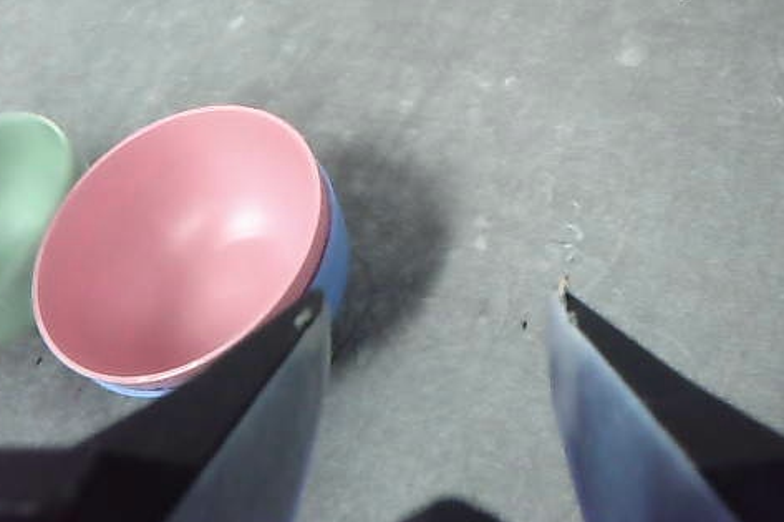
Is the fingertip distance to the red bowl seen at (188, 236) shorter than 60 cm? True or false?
true

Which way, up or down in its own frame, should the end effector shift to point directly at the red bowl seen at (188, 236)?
down

